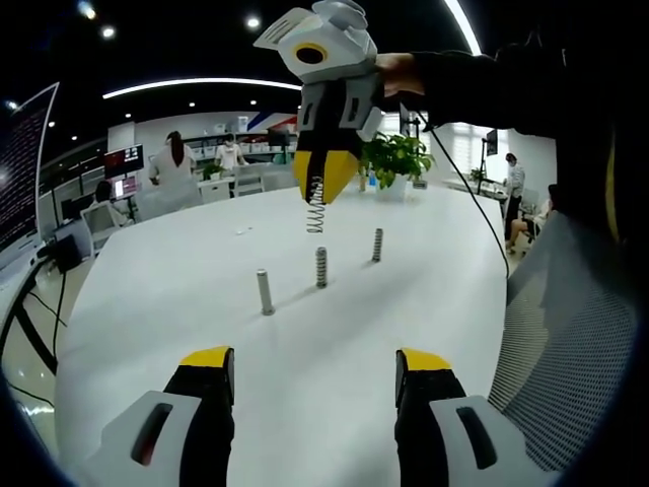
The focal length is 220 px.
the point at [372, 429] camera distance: 11.9 centimetres
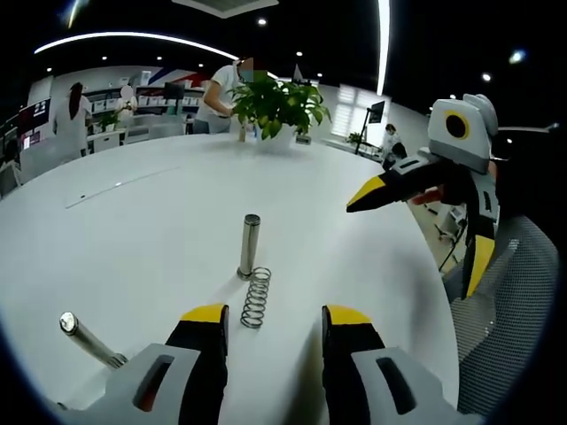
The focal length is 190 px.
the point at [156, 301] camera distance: 11.3 centimetres
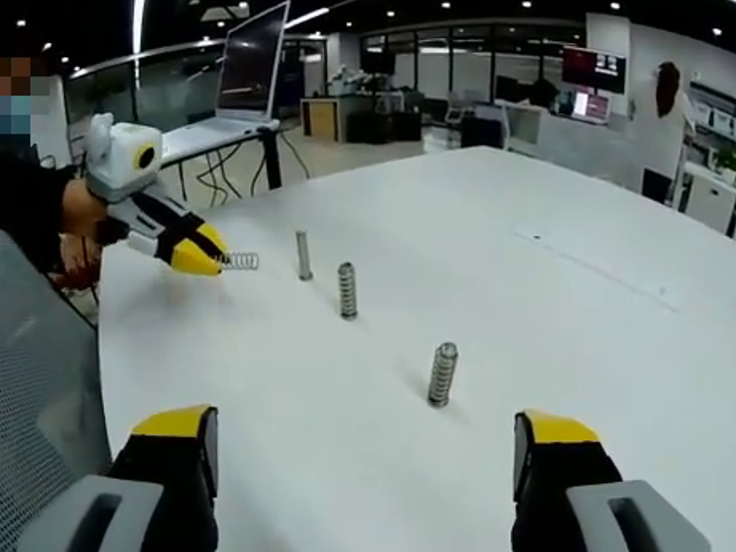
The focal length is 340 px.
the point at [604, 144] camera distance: 95.8 centimetres
